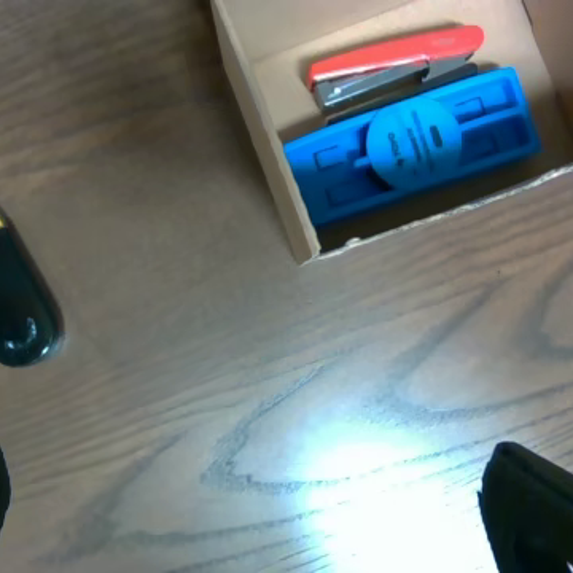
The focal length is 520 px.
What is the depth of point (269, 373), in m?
0.323
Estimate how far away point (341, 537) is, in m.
0.321
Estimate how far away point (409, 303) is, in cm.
32.0
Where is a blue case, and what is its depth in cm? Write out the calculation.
Location: (449, 134)
Opposite edges: (397, 104), (426, 188)
Apparent span = √((426 - 397)² + (188 - 104)²) = 89 px
Real span ≈ 5.0 cm
Depth = focal length × real span / apparent span = 520 × 5.0 / 89 = 29.2 cm
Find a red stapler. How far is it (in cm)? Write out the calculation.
Location: (365, 72)
Opposite edges: (311, 87), (474, 51)
Apparent span = √((474 - 311)² + (87 - 51)²) = 167 px
Real span ≈ 9.5 cm
Depth = focal length × real span / apparent span = 520 × 9.5 / 167 = 29.6 cm
